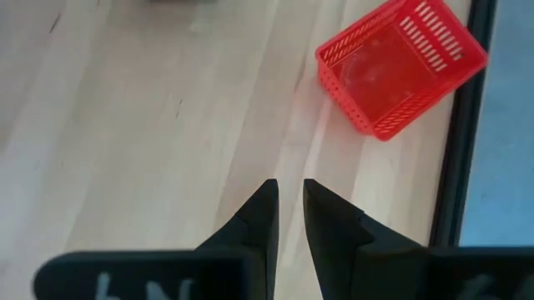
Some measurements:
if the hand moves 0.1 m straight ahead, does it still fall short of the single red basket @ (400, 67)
Yes

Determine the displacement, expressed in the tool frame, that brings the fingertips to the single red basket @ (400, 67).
Shift 15.0 cm to the right, 3.2 cm up and 24.4 cm forward.

